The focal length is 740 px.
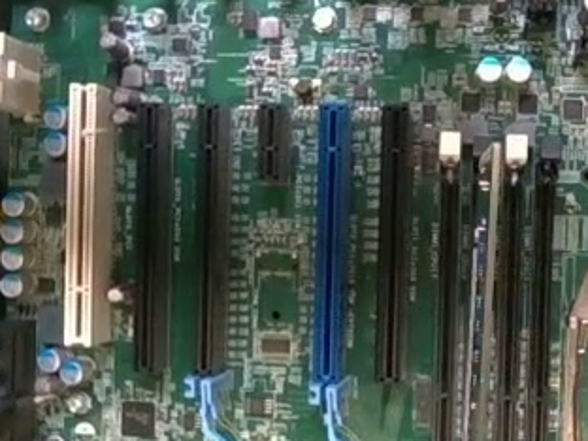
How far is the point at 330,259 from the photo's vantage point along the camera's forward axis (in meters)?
0.243

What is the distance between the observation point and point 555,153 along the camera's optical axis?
217 millimetres

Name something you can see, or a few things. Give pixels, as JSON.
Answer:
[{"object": "ram", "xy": [479, 347]}]

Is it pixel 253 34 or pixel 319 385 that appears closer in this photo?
pixel 319 385

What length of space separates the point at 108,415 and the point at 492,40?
184mm

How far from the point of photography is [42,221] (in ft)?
0.892

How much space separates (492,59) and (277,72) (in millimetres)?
72

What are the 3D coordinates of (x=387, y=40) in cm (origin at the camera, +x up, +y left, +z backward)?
(6.0, -3.1, -24.8)

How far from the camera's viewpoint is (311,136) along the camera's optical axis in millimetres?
253

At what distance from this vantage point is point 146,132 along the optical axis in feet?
0.838

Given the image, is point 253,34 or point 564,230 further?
point 253,34

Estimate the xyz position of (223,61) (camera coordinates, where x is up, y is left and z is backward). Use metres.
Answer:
(0.054, 0.023, -0.261)

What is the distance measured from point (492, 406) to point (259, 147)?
11.4 centimetres

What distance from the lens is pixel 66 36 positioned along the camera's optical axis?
0.273 metres

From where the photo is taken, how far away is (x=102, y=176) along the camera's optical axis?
26.0cm

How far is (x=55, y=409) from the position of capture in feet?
0.891

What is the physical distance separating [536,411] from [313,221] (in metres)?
0.097
